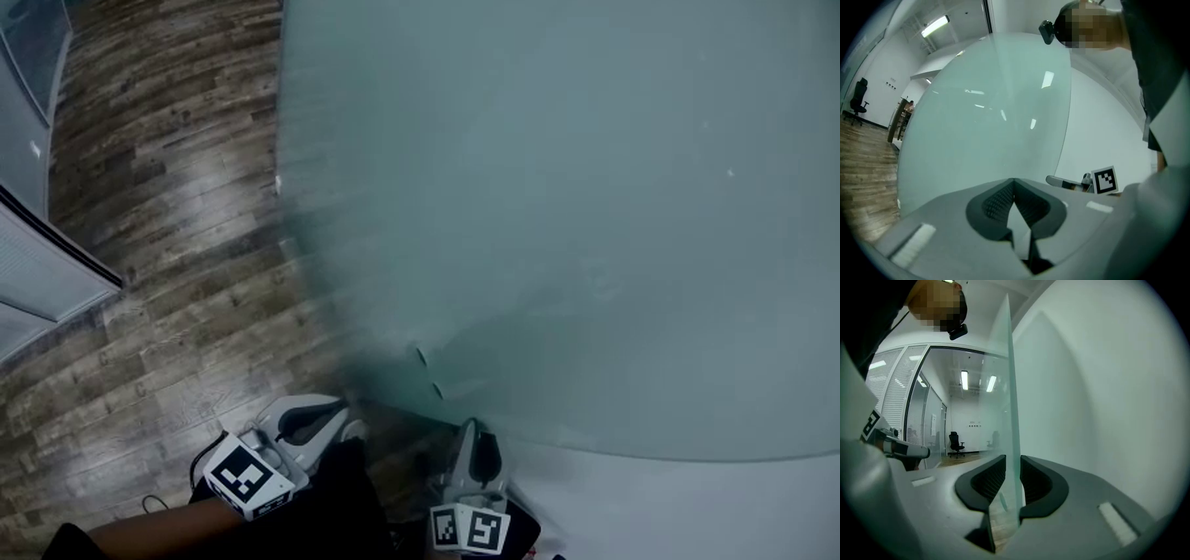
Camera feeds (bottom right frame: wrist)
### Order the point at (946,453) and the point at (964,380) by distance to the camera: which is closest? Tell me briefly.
That would be the point at (964,380).

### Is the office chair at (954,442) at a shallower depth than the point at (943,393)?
Nope

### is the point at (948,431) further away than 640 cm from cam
Nope

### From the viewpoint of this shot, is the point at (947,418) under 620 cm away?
Yep

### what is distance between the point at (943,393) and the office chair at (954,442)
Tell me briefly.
Just about 187 cm.

